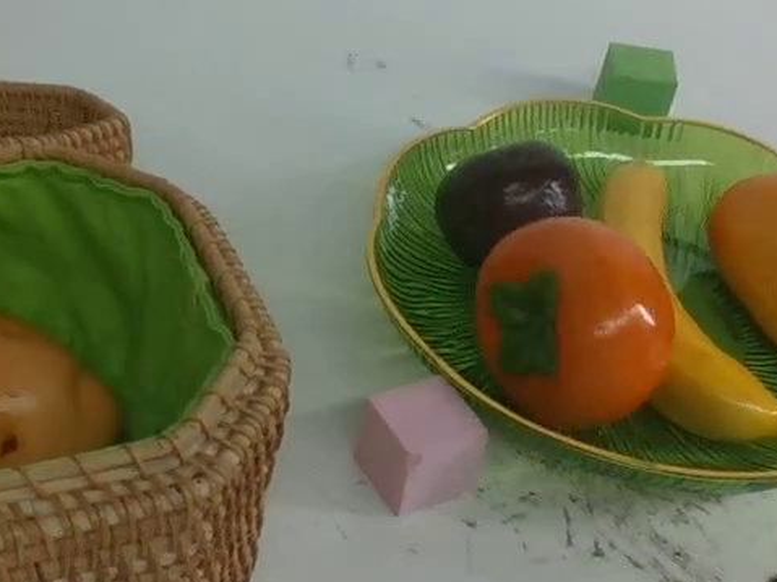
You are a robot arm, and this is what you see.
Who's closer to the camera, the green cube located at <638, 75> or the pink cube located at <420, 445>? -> pink cube
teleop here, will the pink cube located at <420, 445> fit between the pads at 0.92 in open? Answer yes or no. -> No
